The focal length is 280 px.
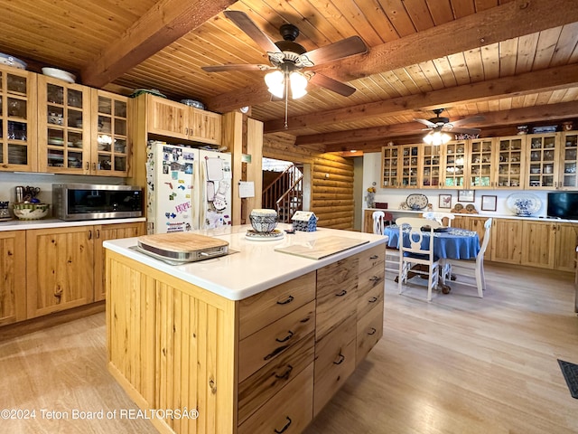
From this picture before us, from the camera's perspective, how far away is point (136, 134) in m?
3.21

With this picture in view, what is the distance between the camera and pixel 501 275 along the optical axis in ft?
14.6

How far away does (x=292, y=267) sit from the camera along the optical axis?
1.21 m

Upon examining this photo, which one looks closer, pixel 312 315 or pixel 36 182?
pixel 312 315

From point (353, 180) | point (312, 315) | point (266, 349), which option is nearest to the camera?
point (266, 349)

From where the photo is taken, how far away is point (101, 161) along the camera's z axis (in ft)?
10.2

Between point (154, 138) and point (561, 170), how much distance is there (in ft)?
20.6

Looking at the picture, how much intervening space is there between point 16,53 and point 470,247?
17.0 ft

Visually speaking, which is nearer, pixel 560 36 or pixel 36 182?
pixel 560 36

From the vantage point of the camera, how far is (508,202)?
5.38 m

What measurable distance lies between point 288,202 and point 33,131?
19.1 feet

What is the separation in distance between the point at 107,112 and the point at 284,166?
710cm

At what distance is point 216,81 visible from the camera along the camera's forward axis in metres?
3.33

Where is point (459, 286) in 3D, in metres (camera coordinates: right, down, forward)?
(2.31, 0.94, 3.86)

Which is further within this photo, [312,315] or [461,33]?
[461,33]

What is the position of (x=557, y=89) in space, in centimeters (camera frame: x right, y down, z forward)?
(286, -136, 303)

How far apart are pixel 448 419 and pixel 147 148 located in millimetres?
3403

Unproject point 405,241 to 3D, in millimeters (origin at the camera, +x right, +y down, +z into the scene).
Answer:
(1486, 318, 3645)

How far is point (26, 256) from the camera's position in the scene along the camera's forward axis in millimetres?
2393

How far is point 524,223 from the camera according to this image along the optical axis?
4.83 meters

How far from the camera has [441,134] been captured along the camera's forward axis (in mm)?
4355

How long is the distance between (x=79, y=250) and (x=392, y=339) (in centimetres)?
297

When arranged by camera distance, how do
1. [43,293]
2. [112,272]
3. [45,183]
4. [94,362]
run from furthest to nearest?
1. [45,183]
2. [43,293]
3. [94,362]
4. [112,272]
